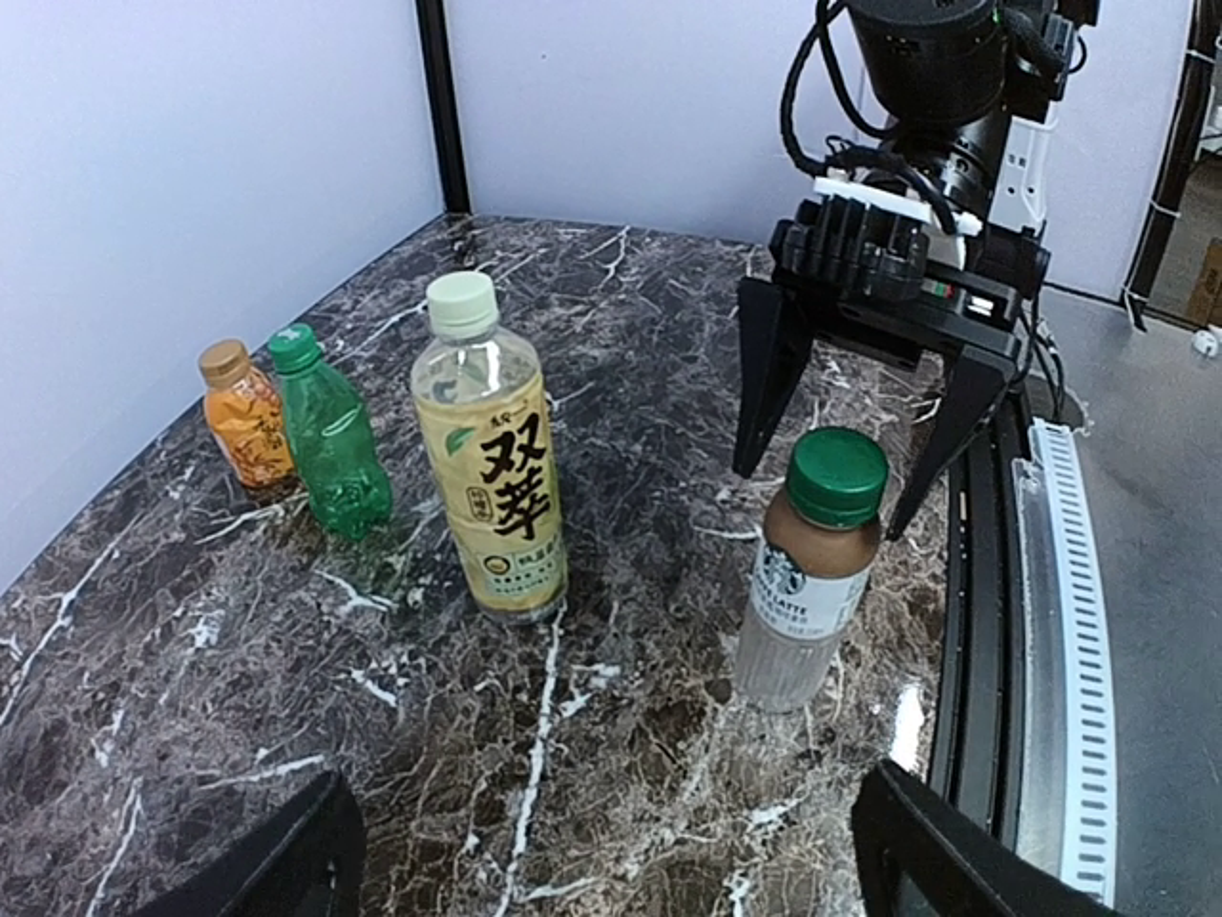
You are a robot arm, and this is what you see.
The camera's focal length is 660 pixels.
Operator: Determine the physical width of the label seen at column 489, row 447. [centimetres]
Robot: 5.7
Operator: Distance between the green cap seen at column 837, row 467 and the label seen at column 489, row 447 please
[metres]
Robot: 0.152
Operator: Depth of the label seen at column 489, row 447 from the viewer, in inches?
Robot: 11.7
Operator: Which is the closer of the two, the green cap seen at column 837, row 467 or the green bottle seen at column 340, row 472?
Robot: green cap
